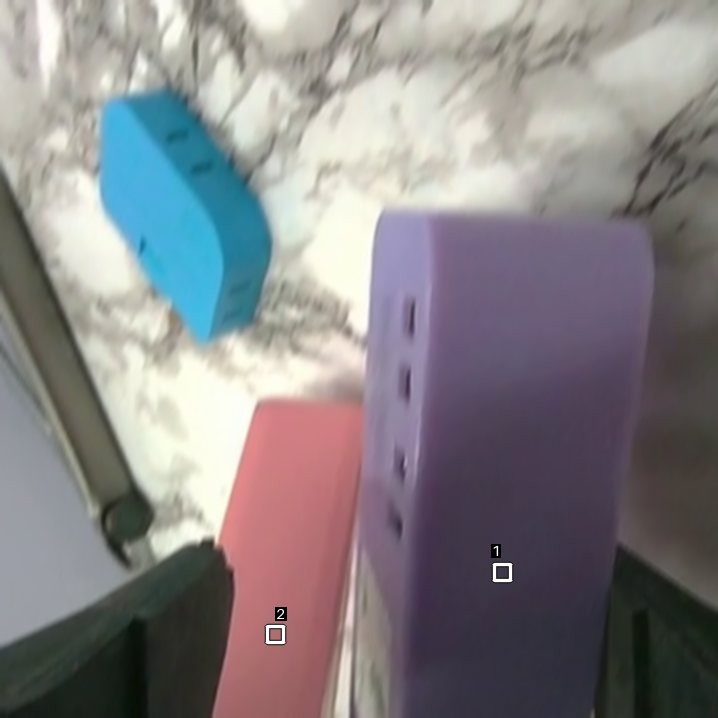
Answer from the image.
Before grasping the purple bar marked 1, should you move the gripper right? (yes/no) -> Yes
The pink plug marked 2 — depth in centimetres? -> 16.8
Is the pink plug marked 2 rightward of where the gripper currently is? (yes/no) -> No
